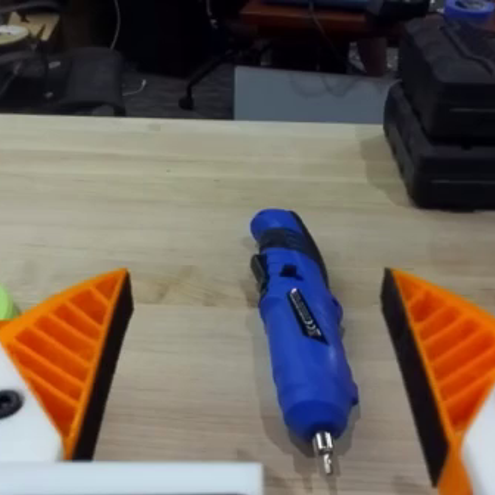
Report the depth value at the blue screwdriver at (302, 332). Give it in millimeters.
about 326 millimeters

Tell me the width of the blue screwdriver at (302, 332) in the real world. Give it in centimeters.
about 4.7 centimeters

